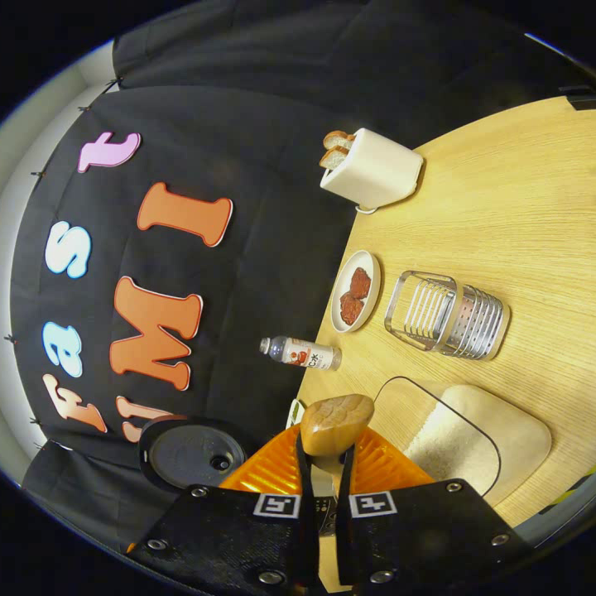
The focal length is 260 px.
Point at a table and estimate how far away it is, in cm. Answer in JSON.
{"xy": [535, 216], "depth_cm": 20.9}
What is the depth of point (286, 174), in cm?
72.5
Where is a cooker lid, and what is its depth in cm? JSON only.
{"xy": [191, 455], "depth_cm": 38.5}
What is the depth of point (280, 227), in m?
0.761
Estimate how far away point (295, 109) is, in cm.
66.3
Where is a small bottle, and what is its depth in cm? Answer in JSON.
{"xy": [299, 353], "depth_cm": 56.9}
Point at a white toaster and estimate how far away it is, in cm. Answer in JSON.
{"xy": [373, 170], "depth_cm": 41.5}
